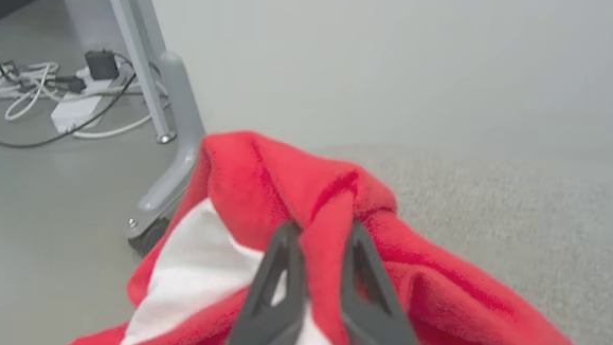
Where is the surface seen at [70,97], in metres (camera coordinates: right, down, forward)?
(-0.518, -0.163, 1.173)

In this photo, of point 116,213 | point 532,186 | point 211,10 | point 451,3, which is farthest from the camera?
point 116,213

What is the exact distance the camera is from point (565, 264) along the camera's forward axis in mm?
245

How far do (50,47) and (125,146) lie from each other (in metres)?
0.578

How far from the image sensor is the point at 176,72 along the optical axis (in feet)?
2.738

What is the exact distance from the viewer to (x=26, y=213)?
91.9 centimetres

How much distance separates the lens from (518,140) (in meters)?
0.612

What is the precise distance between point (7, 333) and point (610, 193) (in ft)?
2.501

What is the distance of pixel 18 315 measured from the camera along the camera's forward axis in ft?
2.454

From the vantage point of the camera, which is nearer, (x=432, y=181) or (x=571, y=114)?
(x=432, y=181)

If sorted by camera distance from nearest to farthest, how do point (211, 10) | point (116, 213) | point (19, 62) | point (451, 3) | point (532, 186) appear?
point (532, 186) < point (451, 3) < point (211, 10) < point (116, 213) < point (19, 62)

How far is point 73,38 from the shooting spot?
4.713 ft

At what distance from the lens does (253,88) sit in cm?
78.1

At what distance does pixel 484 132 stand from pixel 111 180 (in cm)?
65.7

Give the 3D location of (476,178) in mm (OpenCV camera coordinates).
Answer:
(104, 4, 312)

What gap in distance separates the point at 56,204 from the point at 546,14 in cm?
82.1

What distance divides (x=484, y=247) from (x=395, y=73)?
0.410 metres

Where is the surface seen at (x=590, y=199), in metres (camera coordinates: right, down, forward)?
(0.160, 0.015, 0.283)

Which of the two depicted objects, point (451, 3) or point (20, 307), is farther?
point (20, 307)

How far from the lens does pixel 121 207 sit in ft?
2.942

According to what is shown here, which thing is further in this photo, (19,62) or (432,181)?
(19,62)

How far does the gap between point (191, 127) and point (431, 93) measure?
0.431 m

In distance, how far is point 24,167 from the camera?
1021 mm
